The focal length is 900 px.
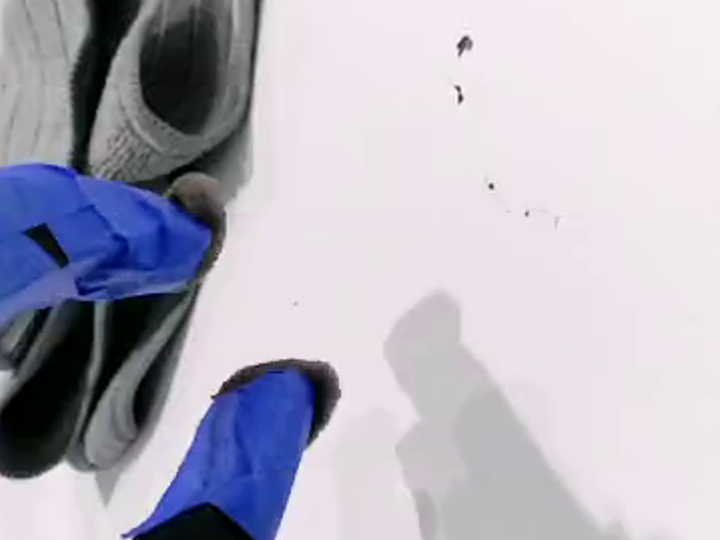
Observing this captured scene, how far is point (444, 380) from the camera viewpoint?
14.6 cm

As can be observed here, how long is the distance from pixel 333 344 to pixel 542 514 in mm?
59

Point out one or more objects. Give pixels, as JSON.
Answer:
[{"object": "towel", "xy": [123, 37]}]

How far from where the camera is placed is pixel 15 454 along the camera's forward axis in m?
0.22

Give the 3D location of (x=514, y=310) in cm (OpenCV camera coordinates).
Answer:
(2.3, 0.6, 13.6)

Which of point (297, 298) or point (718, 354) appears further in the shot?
point (297, 298)

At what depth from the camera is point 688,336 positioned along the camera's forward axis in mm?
114

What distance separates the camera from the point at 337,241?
17.9cm

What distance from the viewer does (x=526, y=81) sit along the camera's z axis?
5.67 inches

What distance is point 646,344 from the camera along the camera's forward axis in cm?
11.8

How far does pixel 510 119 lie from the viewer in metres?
0.14

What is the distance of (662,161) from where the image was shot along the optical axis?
122 mm

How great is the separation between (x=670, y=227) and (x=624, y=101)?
21mm

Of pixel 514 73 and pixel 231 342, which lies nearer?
pixel 514 73

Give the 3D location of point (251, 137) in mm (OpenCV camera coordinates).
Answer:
(-25, -31, 214)

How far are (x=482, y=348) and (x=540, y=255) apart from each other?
0.02 m

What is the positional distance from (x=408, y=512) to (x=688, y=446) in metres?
0.05
